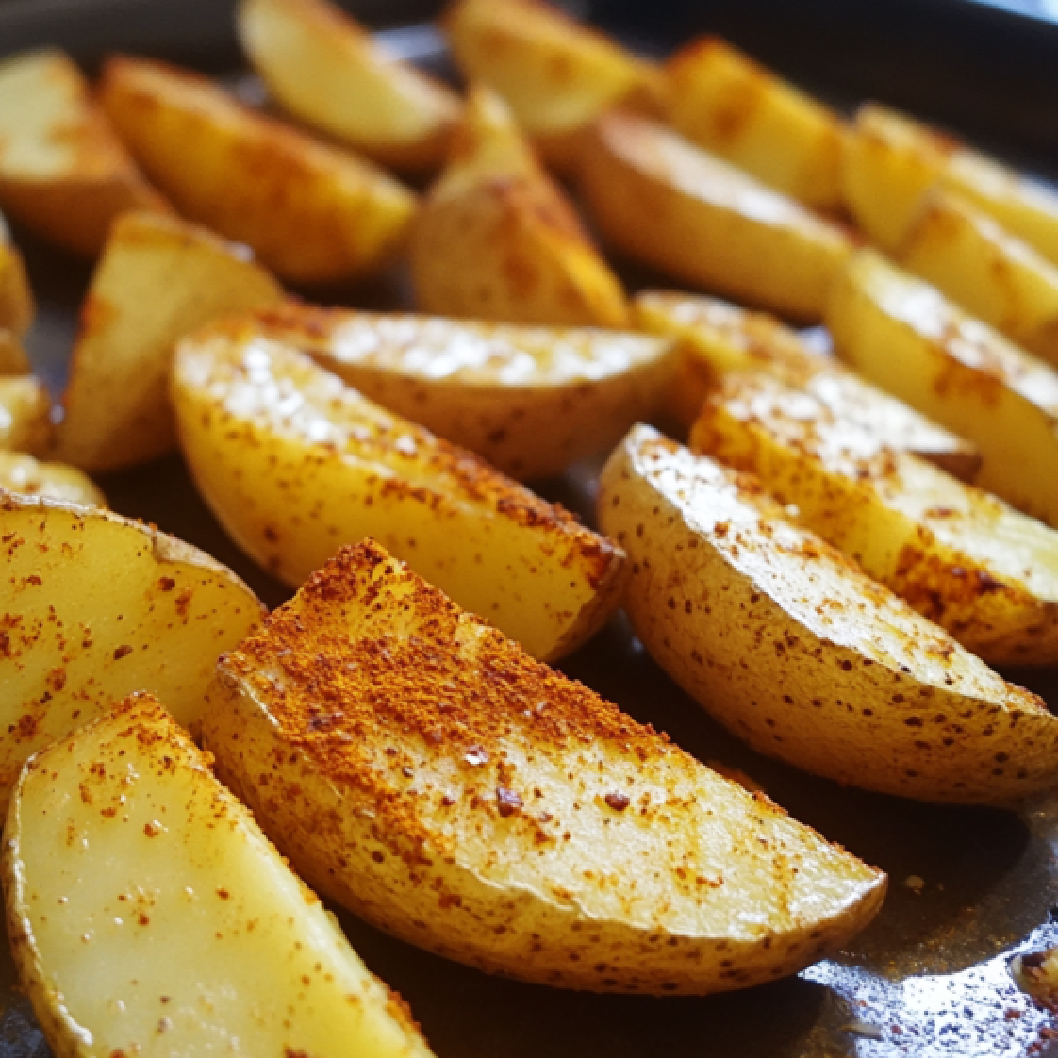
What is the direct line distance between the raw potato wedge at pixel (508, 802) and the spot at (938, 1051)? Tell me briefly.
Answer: It comes to 2.3 inches.
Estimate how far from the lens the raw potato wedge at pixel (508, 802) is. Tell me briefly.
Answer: Depth: 8.7 inches.
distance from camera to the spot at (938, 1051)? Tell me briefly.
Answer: The camera is 9.1 inches from the spot at (938, 1051).
